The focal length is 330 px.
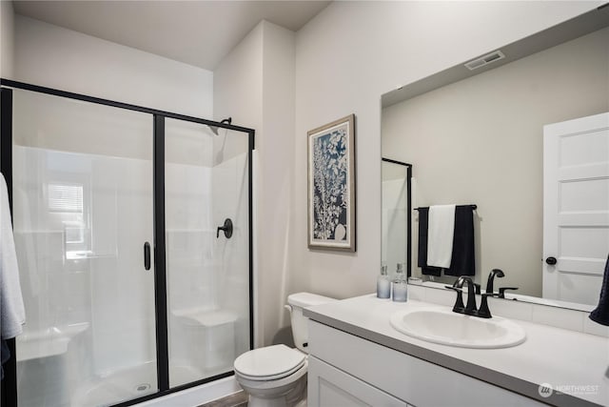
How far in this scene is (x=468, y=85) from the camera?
4.78 ft

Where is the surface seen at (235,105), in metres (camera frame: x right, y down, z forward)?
(-0.58, -0.82, 2.72)

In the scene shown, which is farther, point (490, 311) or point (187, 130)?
point (187, 130)

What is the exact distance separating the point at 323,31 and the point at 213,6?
752mm

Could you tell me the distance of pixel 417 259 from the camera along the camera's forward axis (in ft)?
5.34

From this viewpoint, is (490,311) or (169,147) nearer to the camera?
(490,311)

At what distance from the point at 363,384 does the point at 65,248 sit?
6.01ft

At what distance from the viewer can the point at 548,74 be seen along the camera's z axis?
1.21 metres

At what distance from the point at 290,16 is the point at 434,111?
137cm

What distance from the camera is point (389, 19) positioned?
178 centimetres

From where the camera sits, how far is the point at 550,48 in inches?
47.5

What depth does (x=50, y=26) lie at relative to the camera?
7.99 ft

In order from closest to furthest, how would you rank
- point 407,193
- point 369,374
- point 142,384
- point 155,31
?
1. point 369,374
2. point 407,193
3. point 142,384
4. point 155,31

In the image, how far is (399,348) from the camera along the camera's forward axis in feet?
3.44

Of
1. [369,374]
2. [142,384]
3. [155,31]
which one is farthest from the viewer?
[155,31]

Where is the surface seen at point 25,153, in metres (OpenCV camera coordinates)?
(-1.54, -0.27, 1.79)

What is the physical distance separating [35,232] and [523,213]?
2.41m

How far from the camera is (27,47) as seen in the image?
2355 millimetres

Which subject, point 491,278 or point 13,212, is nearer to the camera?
point 491,278

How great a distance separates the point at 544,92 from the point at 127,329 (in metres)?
2.60

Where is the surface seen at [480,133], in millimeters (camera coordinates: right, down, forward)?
(755, -299, 1403)

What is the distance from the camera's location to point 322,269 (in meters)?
2.21

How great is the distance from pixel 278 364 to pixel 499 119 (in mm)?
1602
